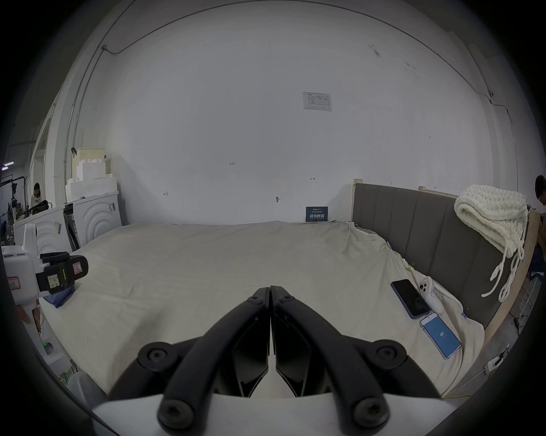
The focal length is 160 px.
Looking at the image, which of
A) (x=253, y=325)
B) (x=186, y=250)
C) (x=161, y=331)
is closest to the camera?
(x=253, y=325)

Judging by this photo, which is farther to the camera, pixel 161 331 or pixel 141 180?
pixel 141 180

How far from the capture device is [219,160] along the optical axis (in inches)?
45.53

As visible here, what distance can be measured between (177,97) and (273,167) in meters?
1.119

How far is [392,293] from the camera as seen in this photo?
0.383 meters

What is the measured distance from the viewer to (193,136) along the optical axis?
1106 millimetres

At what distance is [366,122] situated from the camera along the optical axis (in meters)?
1.047

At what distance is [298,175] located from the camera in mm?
1179

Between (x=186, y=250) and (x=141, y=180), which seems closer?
(x=186, y=250)

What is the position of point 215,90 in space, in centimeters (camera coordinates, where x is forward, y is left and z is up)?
(100.2, 47.6, 106.1)

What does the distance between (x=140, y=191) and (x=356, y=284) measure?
181.0 centimetres

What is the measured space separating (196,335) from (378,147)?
1.604 metres

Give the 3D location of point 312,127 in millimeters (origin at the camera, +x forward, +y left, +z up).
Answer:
(1084, -301, 696)

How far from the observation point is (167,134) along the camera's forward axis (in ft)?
3.584

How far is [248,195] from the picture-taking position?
1219 mm

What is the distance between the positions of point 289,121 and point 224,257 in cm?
104.1

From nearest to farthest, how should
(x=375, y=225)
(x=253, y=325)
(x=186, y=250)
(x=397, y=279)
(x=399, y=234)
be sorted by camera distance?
(x=253, y=325), (x=397, y=279), (x=399, y=234), (x=186, y=250), (x=375, y=225)

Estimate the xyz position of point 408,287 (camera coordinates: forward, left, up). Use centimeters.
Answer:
(37.5, -44.4, -22.5)

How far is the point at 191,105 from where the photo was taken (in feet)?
3.391

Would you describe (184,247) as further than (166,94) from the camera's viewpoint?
No

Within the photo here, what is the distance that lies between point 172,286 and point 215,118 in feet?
3.952

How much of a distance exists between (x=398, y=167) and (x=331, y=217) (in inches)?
31.88

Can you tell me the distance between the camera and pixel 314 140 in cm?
110.9
